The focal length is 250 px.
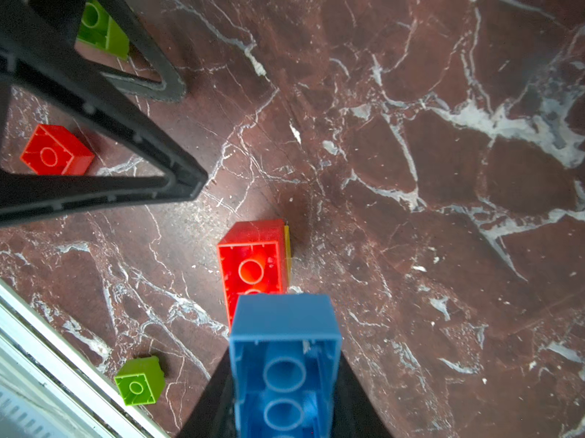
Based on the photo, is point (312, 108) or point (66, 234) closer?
point (312, 108)

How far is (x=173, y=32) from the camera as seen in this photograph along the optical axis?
171 mm

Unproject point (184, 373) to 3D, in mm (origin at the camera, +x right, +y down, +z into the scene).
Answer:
(-110, 146, 247)

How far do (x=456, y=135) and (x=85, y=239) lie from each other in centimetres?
31.5

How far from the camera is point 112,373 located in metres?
0.250

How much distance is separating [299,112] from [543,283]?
0.234 meters

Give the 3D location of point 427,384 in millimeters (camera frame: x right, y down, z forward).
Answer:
(126, 145, 238)

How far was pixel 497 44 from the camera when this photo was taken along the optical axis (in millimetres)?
168

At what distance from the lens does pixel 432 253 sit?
20.6 centimetres

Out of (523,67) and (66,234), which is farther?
(66,234)

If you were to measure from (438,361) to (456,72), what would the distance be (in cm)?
22.3

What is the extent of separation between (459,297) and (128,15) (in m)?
0.296

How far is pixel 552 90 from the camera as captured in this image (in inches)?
6.83

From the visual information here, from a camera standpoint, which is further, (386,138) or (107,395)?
(107,395)

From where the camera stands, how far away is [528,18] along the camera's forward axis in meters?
0.164

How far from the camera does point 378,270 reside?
21.1 cm

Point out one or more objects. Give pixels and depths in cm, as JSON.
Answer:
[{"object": "blue brick", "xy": [285, 364], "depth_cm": 7.9}]

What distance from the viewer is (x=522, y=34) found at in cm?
16.6
